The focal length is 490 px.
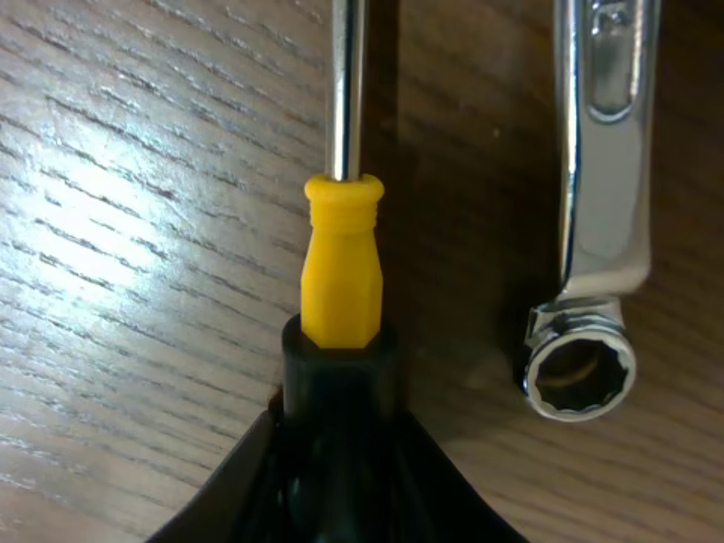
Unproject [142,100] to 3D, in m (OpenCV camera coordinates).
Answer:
(-0.032, -0.025, 0.068)

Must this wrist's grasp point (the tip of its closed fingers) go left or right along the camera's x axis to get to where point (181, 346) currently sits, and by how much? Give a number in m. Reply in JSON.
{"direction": "left", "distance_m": 0.026}

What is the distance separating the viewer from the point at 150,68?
2.61 inches

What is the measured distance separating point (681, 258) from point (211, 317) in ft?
0.257

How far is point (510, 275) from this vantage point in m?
0.082

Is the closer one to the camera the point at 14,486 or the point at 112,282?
the point at 112,282

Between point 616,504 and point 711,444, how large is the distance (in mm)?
23

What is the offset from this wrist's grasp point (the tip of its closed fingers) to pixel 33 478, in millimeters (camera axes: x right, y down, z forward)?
(-65, 11, 7)

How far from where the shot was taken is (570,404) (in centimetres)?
8.4

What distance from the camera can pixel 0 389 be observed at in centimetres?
9.1

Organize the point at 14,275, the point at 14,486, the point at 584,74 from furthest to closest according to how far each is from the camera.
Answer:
the point at 14,486
the point at 14,275
the point at 584,74

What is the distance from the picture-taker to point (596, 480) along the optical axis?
10.5 cm

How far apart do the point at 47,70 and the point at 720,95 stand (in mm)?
95

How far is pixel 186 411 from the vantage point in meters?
0.094

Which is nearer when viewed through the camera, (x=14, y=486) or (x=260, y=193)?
(x=260, y=193)

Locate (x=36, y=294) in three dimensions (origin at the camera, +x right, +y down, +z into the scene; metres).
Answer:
(-0.057, 0.004, 0.082)

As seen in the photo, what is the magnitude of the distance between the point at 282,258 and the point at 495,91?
0.041 m

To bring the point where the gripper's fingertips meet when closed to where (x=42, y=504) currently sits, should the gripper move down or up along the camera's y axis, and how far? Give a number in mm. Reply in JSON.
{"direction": "down", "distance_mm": 19}

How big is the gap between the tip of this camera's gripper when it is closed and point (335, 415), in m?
0.025

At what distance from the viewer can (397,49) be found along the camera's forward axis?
6.7 cm

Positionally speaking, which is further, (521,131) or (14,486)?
(14,486)

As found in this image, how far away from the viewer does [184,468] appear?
10.1cm

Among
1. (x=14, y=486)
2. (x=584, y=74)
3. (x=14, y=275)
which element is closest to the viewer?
(x=584, y=74)

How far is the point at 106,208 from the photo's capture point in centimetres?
7.5

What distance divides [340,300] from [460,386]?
0.035 m

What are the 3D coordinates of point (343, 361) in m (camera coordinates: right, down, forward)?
(-0.003, 0.013, 0.072)

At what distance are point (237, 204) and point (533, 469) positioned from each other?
8.0cm
